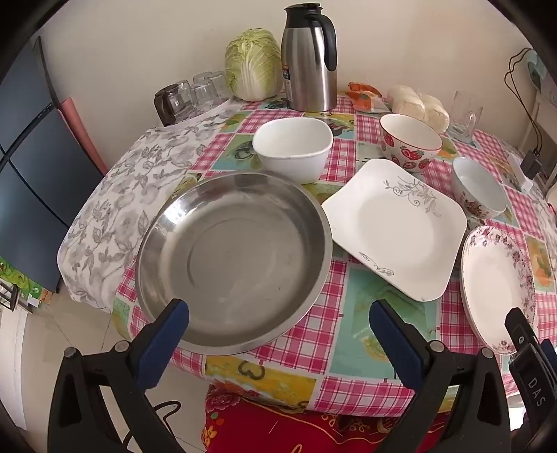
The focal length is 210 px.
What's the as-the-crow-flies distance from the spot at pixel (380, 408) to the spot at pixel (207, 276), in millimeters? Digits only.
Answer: 243
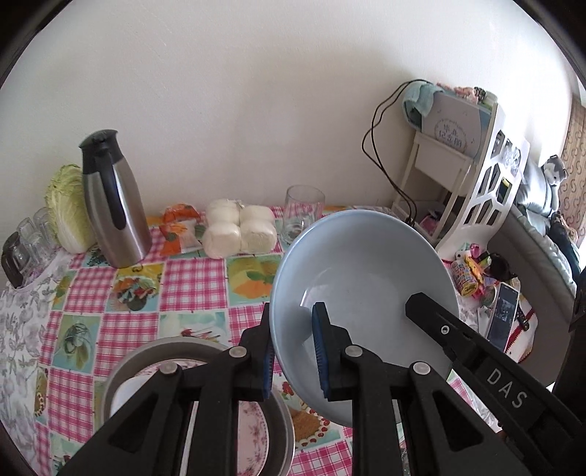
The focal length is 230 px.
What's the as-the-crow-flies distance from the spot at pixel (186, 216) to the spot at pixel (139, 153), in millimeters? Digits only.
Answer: 215
